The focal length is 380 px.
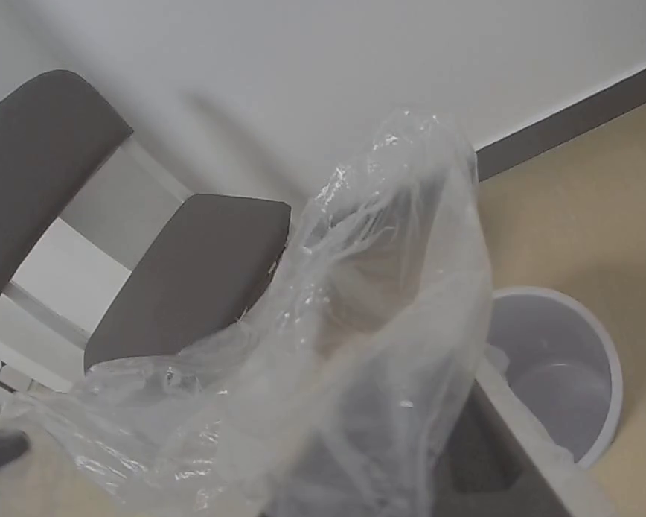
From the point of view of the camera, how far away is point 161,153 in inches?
36.31

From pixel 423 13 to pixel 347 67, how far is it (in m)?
0.18

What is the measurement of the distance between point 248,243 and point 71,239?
533 mm

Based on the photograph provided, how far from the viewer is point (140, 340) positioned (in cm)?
52.5

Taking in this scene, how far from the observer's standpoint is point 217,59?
0.69 metres

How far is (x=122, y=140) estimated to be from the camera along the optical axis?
657 millimetres

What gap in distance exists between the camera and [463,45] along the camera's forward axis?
0.59 metres

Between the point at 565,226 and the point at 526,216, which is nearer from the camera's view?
the point at 565,226

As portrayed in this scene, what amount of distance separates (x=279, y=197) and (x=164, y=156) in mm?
307

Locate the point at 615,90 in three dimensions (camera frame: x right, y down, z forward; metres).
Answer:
(0.598, -0.316, 0.591)

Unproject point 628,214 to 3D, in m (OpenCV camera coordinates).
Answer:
(0.543, -0.047, 0.559)

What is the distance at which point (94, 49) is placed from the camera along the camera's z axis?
0.71 meters

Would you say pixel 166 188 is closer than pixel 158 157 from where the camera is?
Yes

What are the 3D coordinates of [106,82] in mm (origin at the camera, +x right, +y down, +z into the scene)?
(-506, -357, 773)

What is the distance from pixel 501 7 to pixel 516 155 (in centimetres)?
35.1

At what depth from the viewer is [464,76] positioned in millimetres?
641

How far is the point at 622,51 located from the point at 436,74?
1.279 feet

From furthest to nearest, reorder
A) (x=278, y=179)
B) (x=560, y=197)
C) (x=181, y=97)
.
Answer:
(x=278, y=179), (x=181, y=97), (x=560, y=197)

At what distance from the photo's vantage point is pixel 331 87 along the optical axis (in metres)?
0.71

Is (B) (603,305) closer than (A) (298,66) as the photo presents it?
Yes

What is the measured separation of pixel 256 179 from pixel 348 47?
42.1 centimetres

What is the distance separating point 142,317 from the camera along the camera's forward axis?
56.0 cm

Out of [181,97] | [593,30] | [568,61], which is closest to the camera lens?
[593,30]
